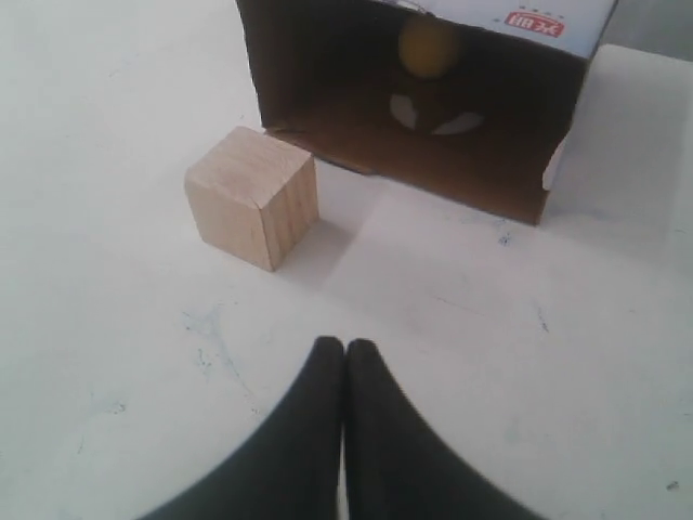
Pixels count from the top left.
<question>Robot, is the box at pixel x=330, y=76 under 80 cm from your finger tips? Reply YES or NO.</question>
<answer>YES</answer>
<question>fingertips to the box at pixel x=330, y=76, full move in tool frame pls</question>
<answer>left: 0.8 cm / up: 3.9 cm / forward: 42.4 cm</answer>
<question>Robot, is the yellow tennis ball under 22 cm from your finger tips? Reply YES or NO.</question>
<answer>NO</answer>
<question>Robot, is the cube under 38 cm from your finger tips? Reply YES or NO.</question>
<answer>YES</answer>
